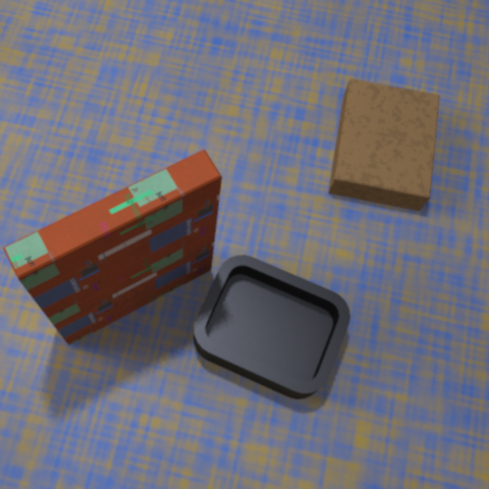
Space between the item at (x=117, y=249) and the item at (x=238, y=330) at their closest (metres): 0.006
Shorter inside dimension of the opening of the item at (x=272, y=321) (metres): 0.046
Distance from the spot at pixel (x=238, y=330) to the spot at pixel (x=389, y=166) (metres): 0.131
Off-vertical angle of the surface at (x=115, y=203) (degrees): 90
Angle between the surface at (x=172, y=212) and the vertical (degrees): 0
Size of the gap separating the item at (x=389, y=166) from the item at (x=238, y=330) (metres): 0.065
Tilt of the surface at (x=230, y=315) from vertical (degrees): 90
